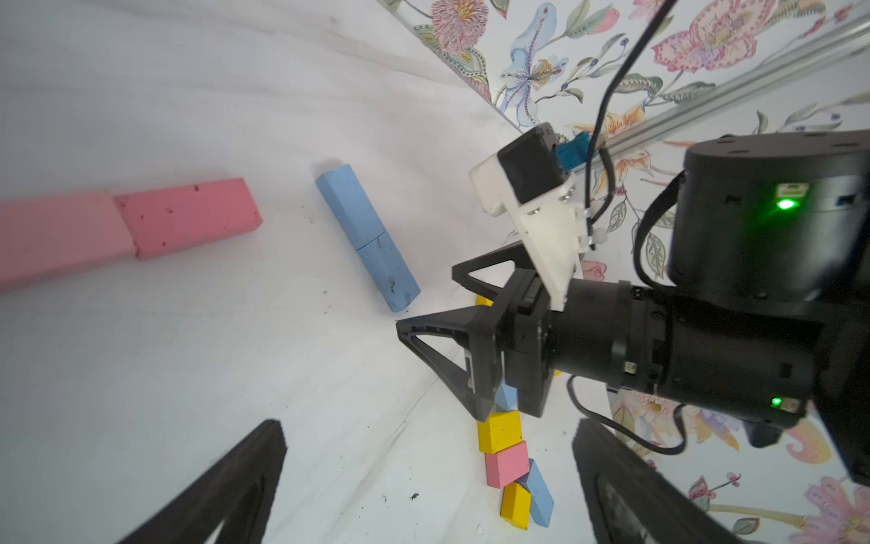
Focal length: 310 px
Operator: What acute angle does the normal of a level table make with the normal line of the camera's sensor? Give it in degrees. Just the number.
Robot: 49
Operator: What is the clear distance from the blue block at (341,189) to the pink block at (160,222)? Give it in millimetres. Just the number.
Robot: 57
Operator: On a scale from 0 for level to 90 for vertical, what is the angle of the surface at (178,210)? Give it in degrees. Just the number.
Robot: 2
